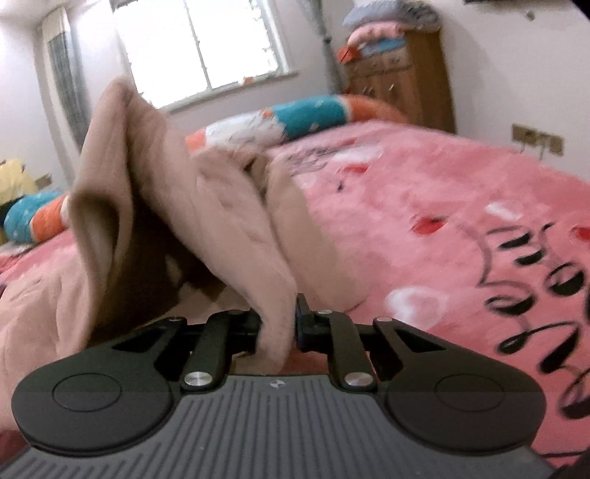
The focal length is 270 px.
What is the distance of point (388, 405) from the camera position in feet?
0.153

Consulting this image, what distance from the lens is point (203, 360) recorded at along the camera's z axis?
0.063 metres

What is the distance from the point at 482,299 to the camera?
15.7 centimetres

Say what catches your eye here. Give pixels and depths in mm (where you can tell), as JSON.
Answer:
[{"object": "beige garment", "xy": [221, 206]}, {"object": "pink bedspread", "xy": [443, 221], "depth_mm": 253}, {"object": "wooden cabinet", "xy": [406, 77], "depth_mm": 1146}]

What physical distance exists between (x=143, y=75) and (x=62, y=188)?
47.50 inches

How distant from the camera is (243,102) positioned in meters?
1.922

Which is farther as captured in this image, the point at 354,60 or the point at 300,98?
the point at 300,98

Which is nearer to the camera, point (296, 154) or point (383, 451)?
point (383, 451)

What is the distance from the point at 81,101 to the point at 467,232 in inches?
106.47

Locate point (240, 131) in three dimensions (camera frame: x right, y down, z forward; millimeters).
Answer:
(-149, -345, 828)

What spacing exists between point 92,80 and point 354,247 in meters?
2.630

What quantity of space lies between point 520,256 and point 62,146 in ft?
9.206

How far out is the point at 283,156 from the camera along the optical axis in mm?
669

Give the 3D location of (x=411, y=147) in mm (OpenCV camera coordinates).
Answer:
(244, -178, 472)

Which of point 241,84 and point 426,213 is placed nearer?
point 426,213

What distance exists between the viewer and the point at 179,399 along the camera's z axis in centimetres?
4.9

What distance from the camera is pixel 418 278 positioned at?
0.658 ft

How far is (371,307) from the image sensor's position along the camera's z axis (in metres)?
0.190
